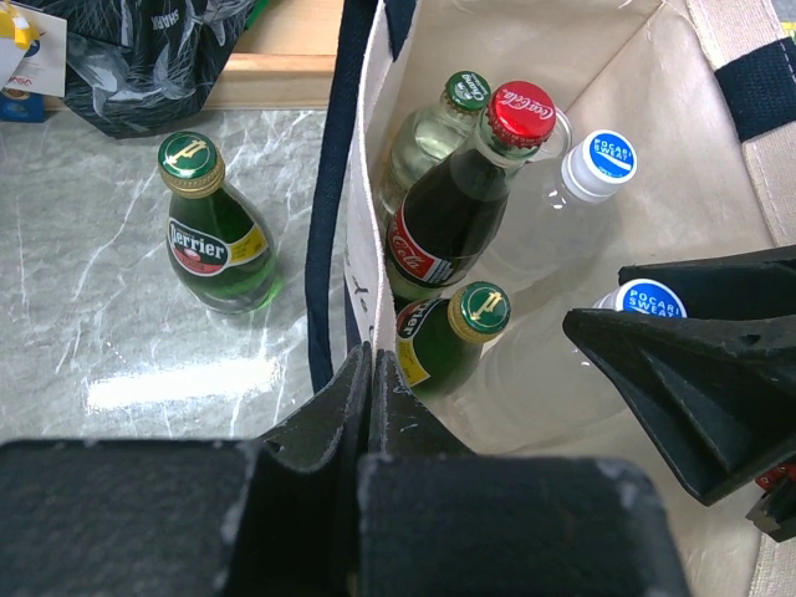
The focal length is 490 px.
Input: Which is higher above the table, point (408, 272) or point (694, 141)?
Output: point (694, 141)
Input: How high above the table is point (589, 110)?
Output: 144 mm
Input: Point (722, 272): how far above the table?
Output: 253 mm
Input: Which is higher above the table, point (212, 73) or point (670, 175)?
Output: point (670, 175)
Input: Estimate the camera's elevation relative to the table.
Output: 392 mm
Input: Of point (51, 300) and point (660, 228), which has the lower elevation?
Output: point (51, 300)
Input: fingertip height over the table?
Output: 245 mm
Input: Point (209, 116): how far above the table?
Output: 0 mm
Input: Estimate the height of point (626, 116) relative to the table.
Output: 176 mm
